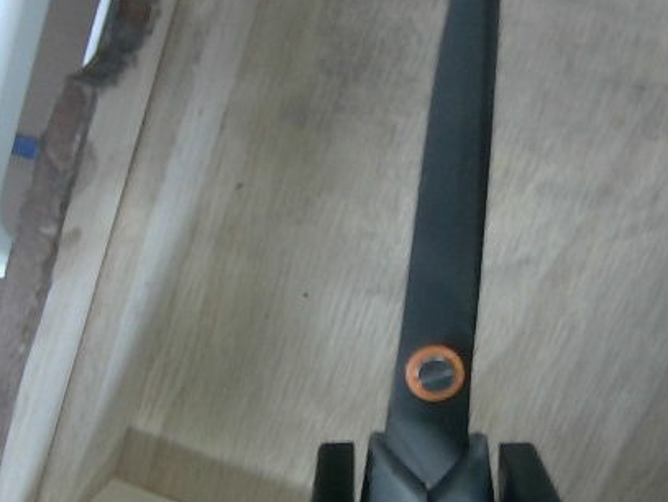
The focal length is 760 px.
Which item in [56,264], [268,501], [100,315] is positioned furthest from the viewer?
[268,501]

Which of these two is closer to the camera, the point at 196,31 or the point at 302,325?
the point at 196,31

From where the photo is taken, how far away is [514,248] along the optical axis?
0.222m

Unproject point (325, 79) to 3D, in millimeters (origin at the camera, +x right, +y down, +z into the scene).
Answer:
(-2, -50, 223)

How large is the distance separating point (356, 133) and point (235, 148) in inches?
1.45

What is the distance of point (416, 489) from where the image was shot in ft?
0.433

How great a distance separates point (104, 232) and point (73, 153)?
3.1 cm

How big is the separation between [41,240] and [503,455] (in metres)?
0.111

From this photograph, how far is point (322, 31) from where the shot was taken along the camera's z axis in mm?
221

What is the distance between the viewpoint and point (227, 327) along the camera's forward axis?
24.0 cm

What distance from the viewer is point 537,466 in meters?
0.142

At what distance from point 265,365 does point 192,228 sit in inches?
1.90

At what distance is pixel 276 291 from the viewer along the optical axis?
0.236m

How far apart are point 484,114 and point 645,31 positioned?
3.92 inches

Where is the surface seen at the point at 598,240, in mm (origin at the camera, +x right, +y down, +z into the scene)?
(77, -3, 218)

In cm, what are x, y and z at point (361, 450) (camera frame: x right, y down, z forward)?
(0.9, 6.3, 23.9)

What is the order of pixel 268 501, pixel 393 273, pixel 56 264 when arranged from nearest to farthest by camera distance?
pixel 56 264 < pixel 393 273 < pixel 268 501

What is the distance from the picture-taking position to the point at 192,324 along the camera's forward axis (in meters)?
0.242

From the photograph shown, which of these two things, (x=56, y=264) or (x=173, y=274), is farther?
(x=173, y=274)

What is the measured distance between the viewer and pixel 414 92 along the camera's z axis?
219 millimetres

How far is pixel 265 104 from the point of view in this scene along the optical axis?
0.226 m

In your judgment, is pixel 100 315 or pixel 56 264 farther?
pixel 100 315

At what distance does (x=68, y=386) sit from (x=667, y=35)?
192mm
